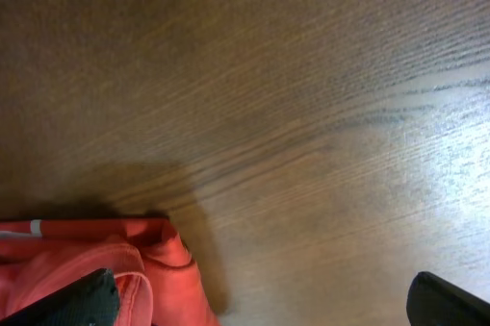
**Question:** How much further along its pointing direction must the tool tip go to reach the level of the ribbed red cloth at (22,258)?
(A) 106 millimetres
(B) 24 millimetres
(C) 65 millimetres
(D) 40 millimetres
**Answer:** (A)

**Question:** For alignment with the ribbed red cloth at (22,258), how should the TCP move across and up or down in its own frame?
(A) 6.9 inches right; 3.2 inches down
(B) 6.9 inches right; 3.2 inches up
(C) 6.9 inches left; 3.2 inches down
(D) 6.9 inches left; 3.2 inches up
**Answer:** (C)

